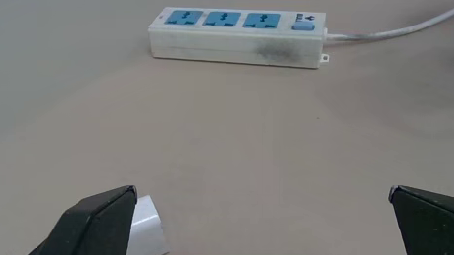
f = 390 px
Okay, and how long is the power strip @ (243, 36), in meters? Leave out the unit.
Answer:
0.162
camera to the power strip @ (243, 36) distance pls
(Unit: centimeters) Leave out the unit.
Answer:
35.4
